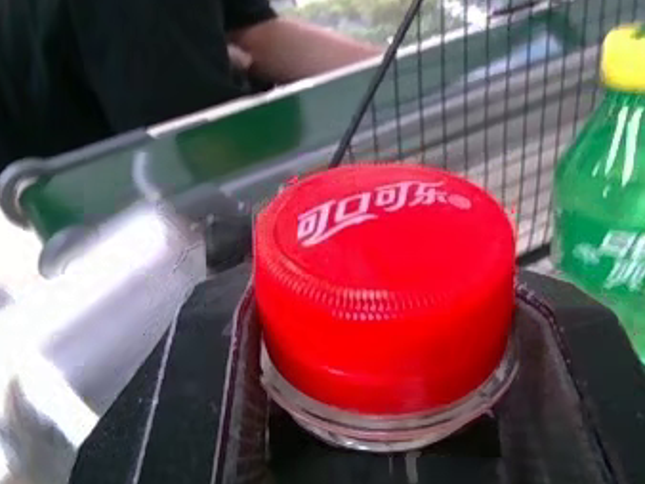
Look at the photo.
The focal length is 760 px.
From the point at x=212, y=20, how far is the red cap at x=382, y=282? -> about 75.7 centimeters
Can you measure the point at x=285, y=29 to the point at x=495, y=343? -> about 88.9 centimeters
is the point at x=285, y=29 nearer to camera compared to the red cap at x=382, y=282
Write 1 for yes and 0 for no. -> 0
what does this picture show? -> a close-up of a bottle with a red cap with white chinese lettering, with a green bottle with a yellow cap off to the right and a wire mesh panel behind.
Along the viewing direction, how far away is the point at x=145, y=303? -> about 11.9 centimeters
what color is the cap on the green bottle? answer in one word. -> yellow
